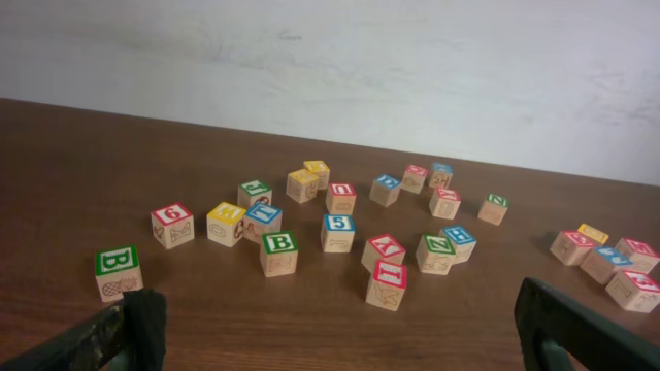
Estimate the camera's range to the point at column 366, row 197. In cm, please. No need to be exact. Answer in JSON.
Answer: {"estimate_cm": 48}
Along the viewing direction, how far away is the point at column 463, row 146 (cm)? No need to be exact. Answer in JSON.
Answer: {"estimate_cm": 64}
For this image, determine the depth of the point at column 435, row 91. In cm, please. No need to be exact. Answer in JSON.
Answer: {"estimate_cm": 59}
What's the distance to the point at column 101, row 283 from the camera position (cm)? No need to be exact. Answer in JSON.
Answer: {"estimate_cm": 26}
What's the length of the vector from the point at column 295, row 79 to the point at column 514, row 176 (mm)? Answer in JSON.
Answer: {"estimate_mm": 441}
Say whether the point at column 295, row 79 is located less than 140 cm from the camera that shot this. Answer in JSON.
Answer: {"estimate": true}
